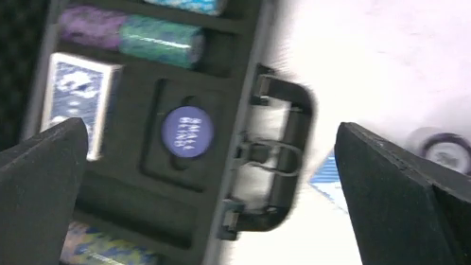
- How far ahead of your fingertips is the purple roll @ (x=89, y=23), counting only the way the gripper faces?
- 206 mm
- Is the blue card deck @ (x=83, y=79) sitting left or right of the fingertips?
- left
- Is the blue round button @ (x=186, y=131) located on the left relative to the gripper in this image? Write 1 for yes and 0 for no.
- 1
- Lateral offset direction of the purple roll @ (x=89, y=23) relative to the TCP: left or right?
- left
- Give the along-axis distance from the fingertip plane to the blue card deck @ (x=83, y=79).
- 169 mm
